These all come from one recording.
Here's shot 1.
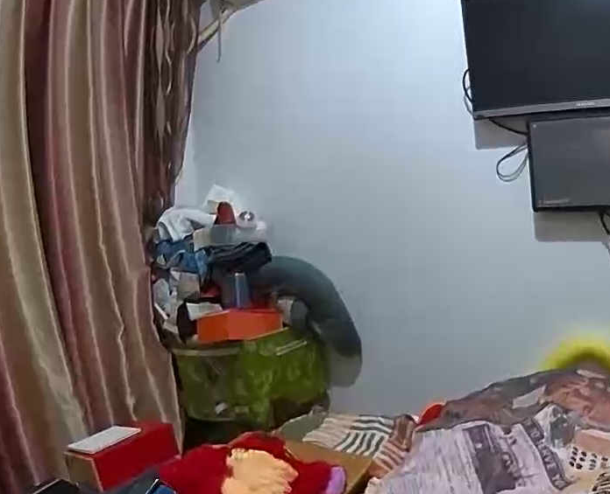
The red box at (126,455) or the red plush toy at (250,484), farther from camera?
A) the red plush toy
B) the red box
B) the red box
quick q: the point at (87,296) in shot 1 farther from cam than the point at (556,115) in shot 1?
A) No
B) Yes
B) Yes
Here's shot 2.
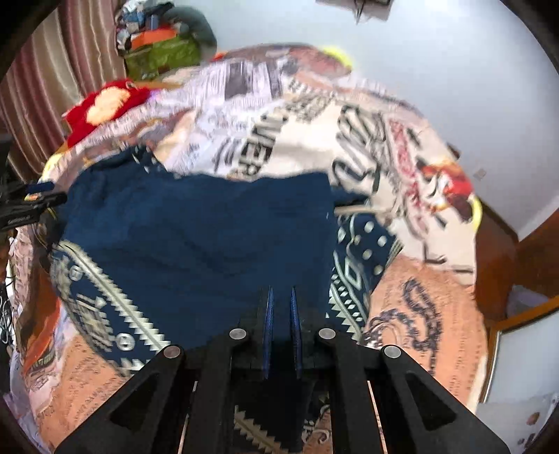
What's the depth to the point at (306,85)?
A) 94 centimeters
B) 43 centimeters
B) 43 centimeters
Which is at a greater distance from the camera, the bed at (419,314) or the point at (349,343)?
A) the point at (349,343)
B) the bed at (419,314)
B) the bed at (419,314)
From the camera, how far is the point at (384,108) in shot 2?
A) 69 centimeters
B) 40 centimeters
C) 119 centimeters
B) 40 centimeters
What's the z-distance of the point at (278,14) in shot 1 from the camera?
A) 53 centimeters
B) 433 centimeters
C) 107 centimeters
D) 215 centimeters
D) 215 centimeters
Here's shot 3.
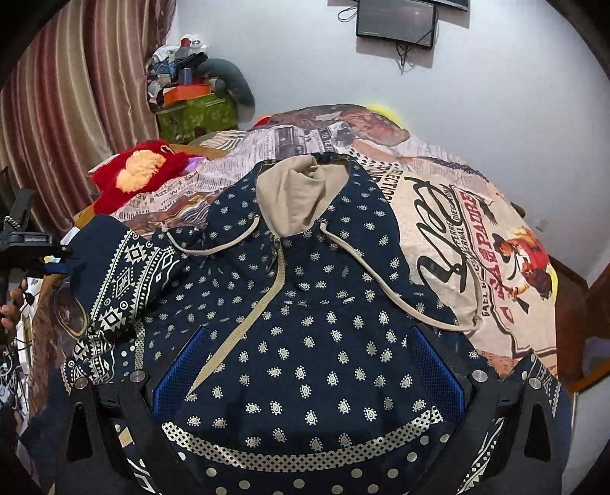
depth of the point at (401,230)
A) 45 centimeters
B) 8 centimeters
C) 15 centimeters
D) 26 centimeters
D) 26 centimeters
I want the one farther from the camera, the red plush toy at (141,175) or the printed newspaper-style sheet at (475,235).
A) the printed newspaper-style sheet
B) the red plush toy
B) the red plush toy
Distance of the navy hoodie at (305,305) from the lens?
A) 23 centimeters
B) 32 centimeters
A) 23 centimeters
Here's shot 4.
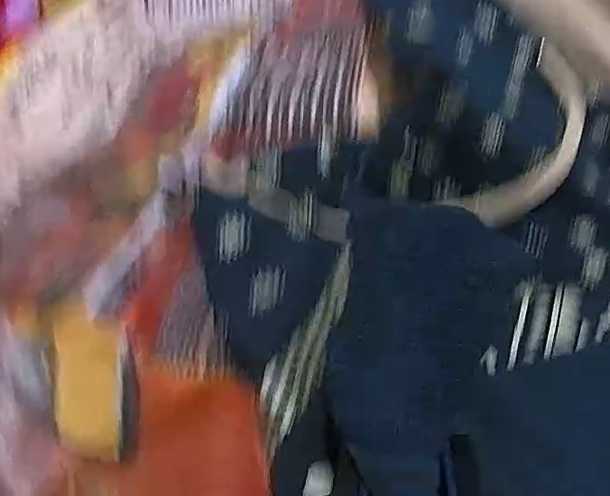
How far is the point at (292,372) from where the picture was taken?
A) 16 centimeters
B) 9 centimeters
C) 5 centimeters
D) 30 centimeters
A) 16 centimeters
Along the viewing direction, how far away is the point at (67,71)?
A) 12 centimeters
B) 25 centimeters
B) 25 centimeters
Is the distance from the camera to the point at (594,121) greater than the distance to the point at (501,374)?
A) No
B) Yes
B) Yes
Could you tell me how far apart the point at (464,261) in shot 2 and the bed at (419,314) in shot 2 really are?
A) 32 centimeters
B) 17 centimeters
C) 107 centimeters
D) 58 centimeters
B) 17 centimeters
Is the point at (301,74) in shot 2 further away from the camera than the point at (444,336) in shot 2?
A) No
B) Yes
B) Yes
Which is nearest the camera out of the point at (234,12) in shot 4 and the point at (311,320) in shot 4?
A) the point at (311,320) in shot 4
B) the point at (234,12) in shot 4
A) the point at (311,320) in shot 4
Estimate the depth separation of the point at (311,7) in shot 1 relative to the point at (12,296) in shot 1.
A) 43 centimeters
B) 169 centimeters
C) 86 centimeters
A) 43 centimeters
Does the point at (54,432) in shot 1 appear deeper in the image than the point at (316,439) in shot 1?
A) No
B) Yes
B) Yes
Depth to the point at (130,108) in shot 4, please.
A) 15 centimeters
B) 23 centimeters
B) 23 centimeters
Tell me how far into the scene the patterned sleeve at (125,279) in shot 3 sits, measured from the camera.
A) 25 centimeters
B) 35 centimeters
A) 25 centimeters
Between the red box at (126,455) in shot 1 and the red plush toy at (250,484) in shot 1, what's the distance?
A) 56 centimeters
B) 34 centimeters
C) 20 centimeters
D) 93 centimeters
A) 56 centimeters
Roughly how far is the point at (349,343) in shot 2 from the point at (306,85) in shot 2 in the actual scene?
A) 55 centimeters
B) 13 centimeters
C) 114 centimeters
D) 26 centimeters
A) 55 centimeters
